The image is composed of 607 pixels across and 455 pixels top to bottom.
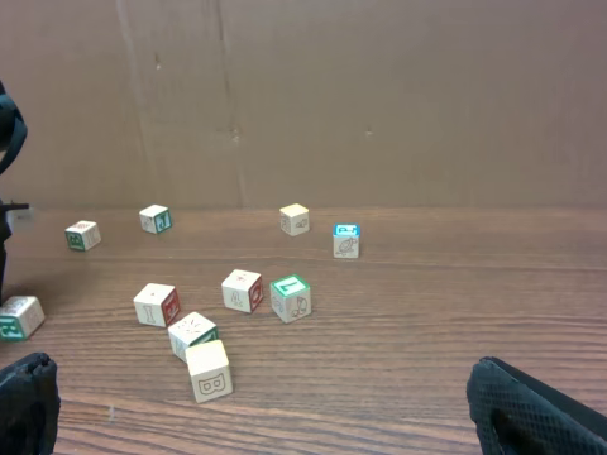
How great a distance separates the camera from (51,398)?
0.088 metres

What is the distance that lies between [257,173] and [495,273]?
0.346 m

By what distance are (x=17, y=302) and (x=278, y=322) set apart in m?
0.261

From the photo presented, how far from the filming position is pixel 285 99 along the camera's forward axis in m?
0.567

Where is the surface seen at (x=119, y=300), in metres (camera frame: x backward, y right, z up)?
(-0.435, -0.202, -0.080)

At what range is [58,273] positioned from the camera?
48.9cm

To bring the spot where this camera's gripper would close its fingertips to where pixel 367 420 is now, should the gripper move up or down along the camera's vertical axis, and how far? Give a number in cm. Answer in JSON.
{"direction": "down", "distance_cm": 10.2}

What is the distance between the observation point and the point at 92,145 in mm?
630

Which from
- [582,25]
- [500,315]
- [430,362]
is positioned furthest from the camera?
[582,25]

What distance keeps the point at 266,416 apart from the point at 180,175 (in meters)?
0.435

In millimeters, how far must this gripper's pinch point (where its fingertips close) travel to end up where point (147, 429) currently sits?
249

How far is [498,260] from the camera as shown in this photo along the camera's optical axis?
0.475 metres

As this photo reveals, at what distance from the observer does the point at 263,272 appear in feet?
1.556

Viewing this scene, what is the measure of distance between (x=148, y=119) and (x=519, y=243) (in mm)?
530

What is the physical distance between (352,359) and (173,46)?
469mm

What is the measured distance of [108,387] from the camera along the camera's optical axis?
1.067ft

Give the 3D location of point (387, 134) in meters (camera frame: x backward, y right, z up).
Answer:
(-0.577, 0.115, 0.129)

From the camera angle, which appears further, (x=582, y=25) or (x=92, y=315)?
(x=582, y=25)

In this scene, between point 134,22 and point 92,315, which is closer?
point 92,315

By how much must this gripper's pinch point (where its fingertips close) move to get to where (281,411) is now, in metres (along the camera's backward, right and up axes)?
(-0.208, -0.010, -0.102)

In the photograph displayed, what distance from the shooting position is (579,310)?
0.394 meters

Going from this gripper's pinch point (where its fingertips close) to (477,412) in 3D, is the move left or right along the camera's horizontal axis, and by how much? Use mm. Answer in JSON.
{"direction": "right", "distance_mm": 46}

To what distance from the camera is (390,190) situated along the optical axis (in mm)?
612

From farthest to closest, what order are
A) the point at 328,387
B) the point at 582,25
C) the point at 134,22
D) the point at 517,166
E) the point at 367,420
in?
1. the point at 517,166
2. the point at 134,22
3. the point at 582,25
4. the point at 328,387
5. the point at 367,420

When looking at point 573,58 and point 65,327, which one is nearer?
point 65,327

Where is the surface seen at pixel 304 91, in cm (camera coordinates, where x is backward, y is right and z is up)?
(-56.1, 0.0, 18.6)

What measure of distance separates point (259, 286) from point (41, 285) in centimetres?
27.5
